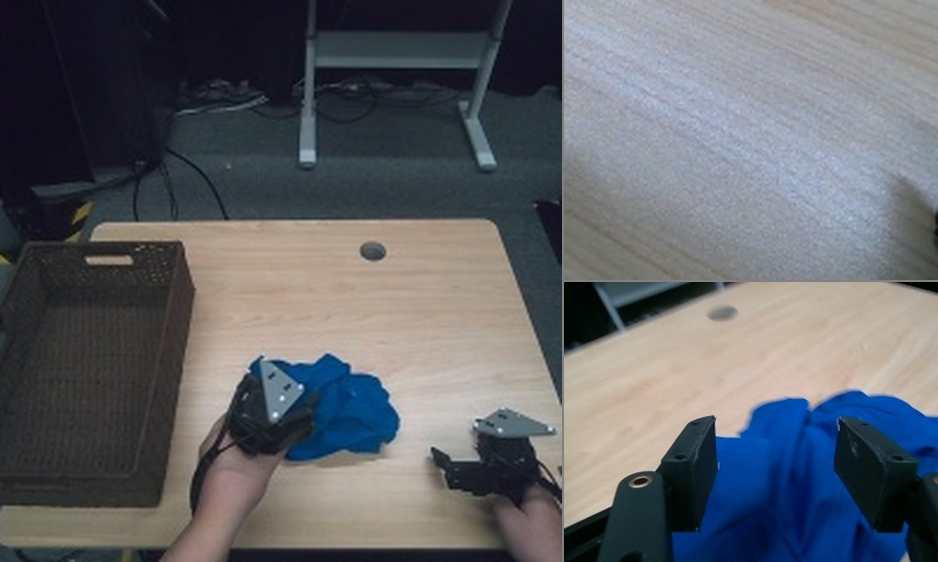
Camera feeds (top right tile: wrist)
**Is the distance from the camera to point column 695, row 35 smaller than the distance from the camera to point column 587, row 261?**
No.

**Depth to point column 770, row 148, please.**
~11.1 centimetres.

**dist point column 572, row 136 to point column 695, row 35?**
~3.7 centimetres.

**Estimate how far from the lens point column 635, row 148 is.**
~10.7 centimetres.

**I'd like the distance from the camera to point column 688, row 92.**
~11.4 centimetres.

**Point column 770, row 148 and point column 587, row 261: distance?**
~4.3 centimetres.

